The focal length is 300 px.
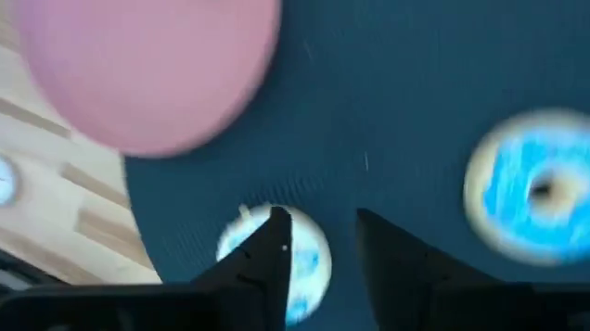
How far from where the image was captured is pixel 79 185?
26.1 cm

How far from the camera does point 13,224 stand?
0.918 ft

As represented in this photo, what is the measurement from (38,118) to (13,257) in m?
0.141

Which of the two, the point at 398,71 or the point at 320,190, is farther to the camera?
the point at 320,190

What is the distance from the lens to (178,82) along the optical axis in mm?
217

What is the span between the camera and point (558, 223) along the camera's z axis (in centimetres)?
17.4

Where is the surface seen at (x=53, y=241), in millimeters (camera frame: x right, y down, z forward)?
(-224, 71, 275)

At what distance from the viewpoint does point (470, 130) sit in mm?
200

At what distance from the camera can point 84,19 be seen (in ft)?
0.742

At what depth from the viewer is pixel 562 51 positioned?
0.185 m

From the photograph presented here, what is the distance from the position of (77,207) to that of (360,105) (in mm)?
258

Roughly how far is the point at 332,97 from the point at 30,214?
29.4 cm

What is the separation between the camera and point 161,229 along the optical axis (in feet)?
0.825

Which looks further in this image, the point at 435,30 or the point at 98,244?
the point at 98,244

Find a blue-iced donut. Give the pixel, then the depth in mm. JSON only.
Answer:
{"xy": [513, 192], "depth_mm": 176}

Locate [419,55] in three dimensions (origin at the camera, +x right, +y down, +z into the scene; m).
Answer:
(0.083, -0.073, 0.199)

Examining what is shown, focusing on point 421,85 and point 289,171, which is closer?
point 421,85

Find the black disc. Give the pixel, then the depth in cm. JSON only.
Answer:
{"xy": [396, 120], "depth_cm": 20.8}

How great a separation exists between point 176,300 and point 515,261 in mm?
246
